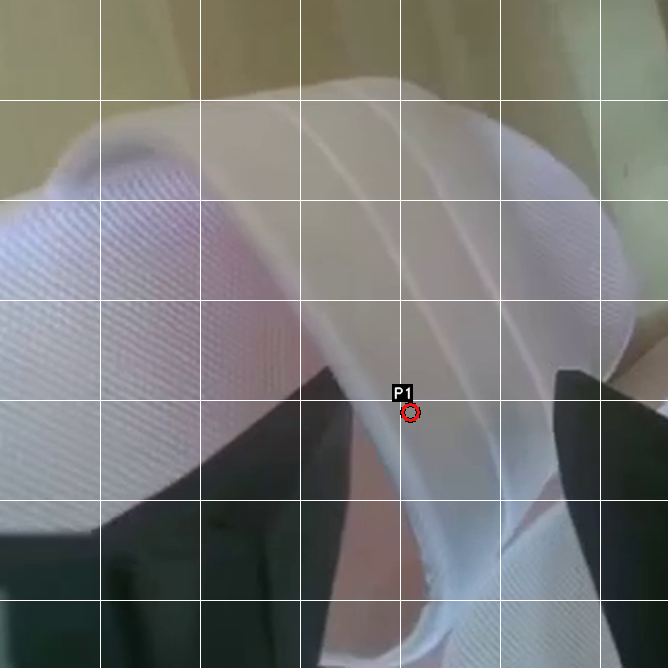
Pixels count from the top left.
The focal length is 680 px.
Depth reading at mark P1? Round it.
11cm
